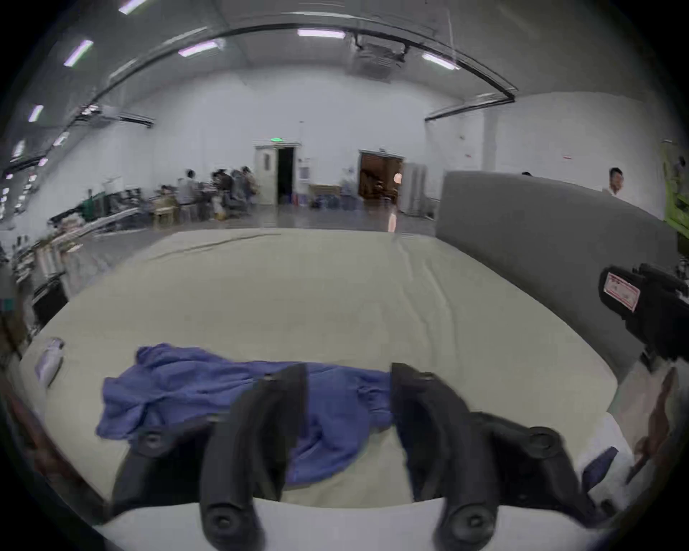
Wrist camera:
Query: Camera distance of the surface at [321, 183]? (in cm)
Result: 651.4 centimetres
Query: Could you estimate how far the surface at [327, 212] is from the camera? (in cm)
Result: 570.1 centimetres
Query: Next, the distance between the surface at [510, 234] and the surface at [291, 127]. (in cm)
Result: 720.2 centimetres
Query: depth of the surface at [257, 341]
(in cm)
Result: 38.2 centimetres
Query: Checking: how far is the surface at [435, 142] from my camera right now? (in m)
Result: 6.341 metres
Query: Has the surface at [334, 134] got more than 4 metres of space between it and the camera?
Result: yes
